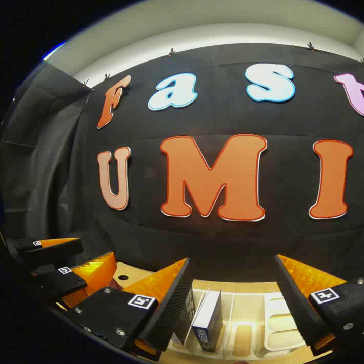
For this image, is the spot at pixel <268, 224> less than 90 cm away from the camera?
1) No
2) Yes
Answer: 2
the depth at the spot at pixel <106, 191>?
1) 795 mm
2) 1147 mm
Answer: 1
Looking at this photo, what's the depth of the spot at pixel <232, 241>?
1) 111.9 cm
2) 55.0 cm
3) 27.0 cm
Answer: 2
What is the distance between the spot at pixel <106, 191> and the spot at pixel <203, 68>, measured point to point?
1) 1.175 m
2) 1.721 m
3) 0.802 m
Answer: 3
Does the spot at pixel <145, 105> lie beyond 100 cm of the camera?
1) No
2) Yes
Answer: 1
